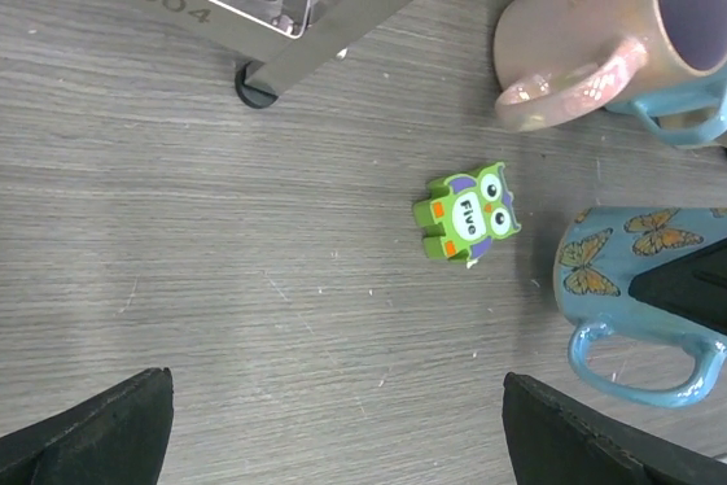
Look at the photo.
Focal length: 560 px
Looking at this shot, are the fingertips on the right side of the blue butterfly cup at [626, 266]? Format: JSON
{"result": false}
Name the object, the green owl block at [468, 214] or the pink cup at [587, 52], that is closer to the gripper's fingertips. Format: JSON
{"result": "green owl block"}
